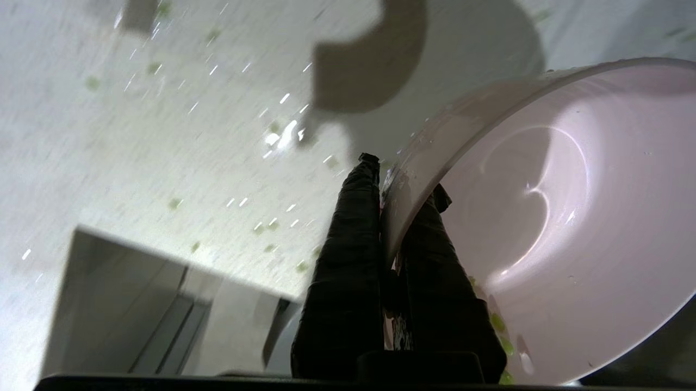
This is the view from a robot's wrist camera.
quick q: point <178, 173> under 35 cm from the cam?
yep
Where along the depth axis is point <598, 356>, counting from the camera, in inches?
Somewhere near 6.0 in.
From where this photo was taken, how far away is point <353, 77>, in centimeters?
Roughly 26.7 cm from the viewpoint.
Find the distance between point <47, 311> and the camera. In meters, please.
That's 0.325 m.
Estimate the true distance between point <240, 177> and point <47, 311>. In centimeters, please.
Around 22.7 cm, point to point.
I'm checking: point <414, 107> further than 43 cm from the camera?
nope
